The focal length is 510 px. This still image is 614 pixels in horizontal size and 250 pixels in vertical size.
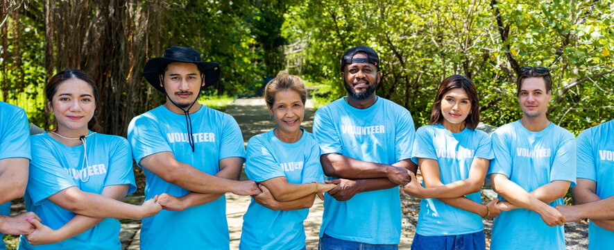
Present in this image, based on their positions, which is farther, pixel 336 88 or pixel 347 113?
pixel 336 88

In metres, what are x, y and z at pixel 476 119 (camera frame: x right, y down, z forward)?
(1.14, -0.04, 3.46)

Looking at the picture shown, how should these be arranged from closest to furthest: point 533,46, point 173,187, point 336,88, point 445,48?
point 173,187 → point 533,46 → point 445,48 → point 336,88

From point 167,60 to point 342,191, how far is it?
1359mm

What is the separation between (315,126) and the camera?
11.6 feet

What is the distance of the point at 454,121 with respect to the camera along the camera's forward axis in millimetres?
3340

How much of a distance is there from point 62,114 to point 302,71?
1318 inches

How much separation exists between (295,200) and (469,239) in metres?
1.14

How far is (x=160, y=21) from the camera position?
24.5ft

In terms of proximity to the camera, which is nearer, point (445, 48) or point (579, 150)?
point (579, 150)

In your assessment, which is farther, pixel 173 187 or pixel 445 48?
pixel 445 48

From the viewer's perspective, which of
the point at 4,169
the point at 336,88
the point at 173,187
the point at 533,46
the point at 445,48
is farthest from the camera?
the point at 336,88

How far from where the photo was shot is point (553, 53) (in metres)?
6.00

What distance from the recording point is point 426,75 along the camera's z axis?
1078 cm

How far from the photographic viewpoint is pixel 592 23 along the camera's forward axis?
5039 mm

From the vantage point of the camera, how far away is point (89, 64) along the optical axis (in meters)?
6.89

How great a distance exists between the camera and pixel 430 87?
1113 centimetres

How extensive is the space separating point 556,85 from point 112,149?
527 centimetres

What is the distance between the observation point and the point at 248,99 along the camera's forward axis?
87.8 ft

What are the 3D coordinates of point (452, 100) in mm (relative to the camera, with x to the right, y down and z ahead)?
(955, -161, 3365)

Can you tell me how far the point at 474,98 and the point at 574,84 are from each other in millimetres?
3300

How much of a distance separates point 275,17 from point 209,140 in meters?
17.1

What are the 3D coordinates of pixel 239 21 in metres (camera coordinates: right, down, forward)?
(-1.53, -2.36, 11.70)
